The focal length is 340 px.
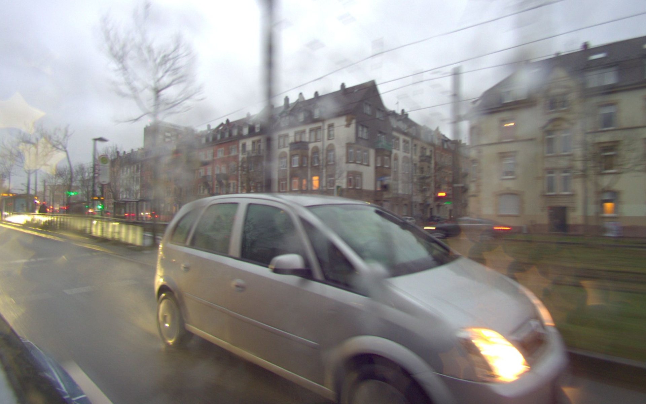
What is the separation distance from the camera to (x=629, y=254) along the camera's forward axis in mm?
11443

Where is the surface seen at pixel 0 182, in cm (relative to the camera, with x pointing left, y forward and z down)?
(4040, 4265, -227)

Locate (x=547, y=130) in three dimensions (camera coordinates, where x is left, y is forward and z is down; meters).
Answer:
(-21.04, 30.73, -6.24)

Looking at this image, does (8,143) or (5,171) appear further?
(5,171)

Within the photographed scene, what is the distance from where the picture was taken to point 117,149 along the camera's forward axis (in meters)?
46.7

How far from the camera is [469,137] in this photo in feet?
119

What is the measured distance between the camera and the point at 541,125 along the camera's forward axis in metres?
31.0

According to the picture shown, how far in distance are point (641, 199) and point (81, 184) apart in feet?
224

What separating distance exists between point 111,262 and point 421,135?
26.5 metres

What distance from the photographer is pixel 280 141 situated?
55.5m

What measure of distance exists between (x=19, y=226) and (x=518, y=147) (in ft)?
142

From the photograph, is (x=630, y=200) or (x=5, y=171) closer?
(x=630, y=200)

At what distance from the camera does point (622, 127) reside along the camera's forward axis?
2747 centimetres

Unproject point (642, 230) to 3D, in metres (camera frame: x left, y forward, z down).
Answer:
(-25.56, 26.48, 2.25)

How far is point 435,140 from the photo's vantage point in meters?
66.9

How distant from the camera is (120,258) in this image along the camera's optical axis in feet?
32.9

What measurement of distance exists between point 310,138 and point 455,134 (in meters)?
36.0

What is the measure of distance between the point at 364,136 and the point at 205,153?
37.8m

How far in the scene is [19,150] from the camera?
26874 mm

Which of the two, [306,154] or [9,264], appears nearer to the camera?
[9,264]

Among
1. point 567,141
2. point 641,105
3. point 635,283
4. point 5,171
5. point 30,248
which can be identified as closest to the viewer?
point 635,283

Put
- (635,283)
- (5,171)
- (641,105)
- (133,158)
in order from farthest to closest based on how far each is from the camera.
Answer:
(133,158) → (5,171) → (641,105) → (635,283)

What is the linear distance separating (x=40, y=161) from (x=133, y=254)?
85.3 feet
